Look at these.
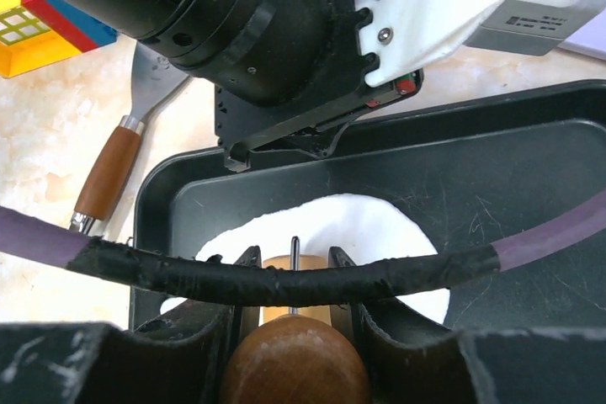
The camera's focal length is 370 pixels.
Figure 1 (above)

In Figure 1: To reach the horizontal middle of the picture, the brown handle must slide right.
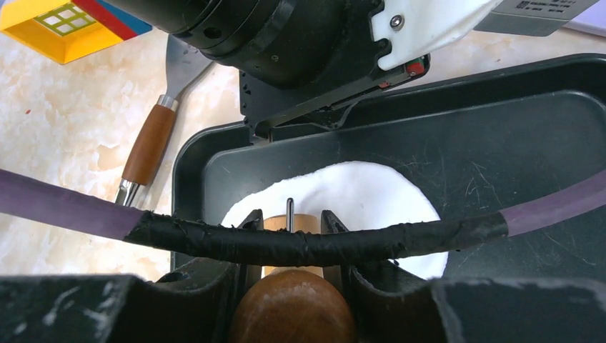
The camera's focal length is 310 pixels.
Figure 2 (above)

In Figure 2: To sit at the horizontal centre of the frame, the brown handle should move right.
